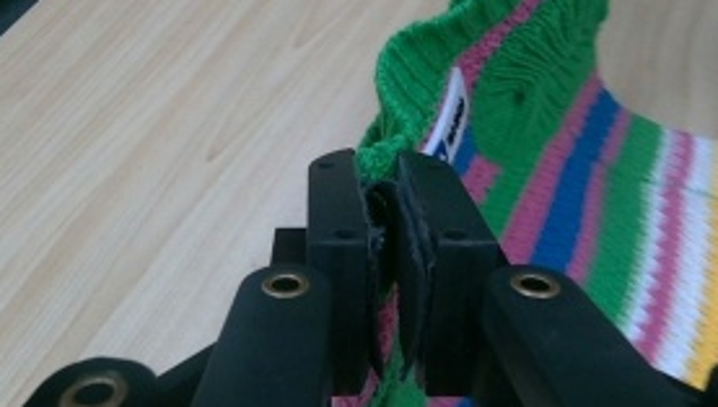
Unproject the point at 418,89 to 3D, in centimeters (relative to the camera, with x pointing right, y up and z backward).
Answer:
(1.4, 2.6, -13.1)

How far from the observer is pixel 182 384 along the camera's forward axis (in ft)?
0.223

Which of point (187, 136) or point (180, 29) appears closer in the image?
point (187, 136)

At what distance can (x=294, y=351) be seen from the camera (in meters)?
0.063

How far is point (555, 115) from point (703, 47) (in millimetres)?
95

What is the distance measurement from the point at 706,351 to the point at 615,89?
0.374 ft

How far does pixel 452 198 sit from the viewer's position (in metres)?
0.093

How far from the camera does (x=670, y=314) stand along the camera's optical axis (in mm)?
184

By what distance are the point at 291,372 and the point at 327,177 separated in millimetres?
49

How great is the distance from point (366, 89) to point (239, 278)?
0.106 metres

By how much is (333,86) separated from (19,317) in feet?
0.552

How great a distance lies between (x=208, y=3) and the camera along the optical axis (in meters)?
0.312

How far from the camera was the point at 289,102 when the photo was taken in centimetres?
26.4

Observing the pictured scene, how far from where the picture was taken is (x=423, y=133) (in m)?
0.125

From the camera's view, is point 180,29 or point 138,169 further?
point 180,29

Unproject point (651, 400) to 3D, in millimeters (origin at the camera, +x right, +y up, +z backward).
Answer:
(29, -20, -57)

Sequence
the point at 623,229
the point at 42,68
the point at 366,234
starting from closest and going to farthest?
the point at 366,234, the point at 623,229, the point at 42,68

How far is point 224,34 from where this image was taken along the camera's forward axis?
0.296 m

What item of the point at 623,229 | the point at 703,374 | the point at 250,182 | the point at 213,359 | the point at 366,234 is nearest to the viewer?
the point at 213,359

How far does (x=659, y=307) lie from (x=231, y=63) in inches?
8.54

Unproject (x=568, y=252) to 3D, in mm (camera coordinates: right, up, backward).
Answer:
(73, -17, -198)

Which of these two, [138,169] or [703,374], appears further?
[138,169]

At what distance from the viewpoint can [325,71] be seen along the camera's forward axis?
0.272 m
